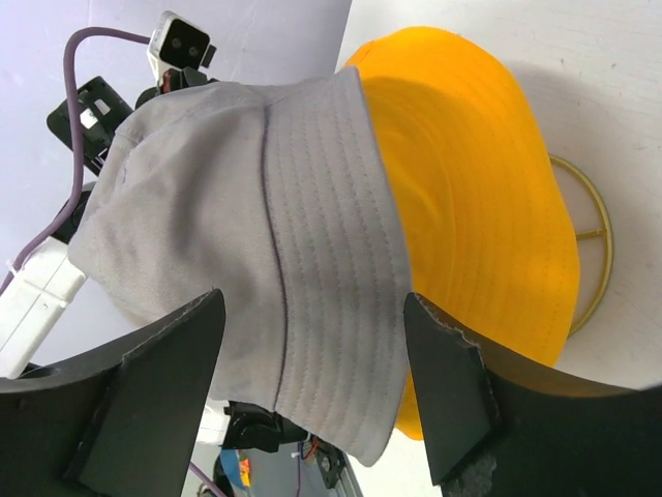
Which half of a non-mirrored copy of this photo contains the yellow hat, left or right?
right
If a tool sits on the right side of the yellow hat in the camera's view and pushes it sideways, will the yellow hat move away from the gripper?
no
